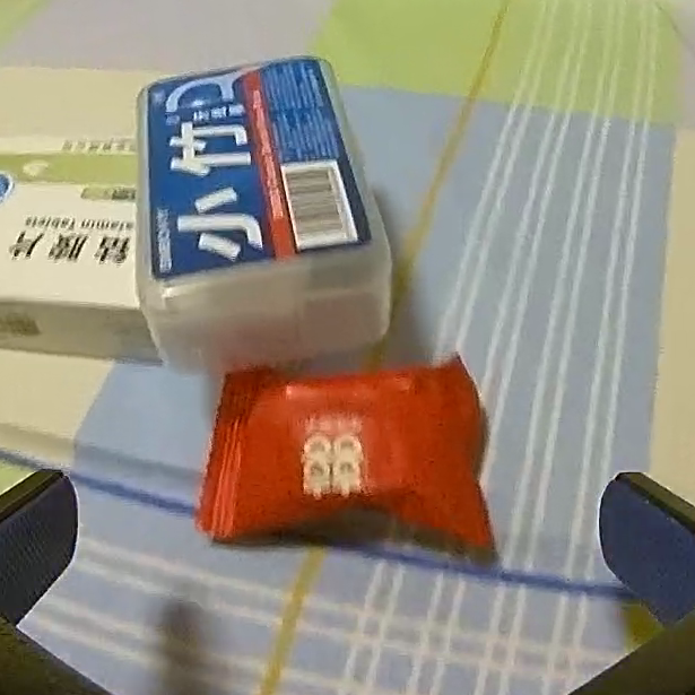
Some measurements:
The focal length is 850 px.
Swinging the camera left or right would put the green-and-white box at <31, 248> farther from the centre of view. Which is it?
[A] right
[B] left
[A] right
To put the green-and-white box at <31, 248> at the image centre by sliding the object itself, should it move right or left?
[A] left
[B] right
[B] right
